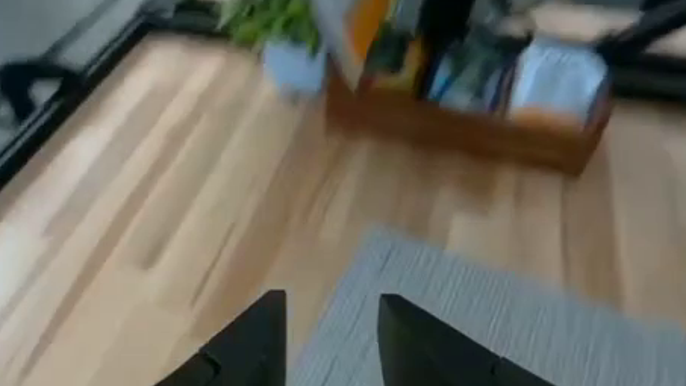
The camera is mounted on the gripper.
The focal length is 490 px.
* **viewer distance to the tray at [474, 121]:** 437 mm
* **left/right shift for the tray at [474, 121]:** 147 mm right
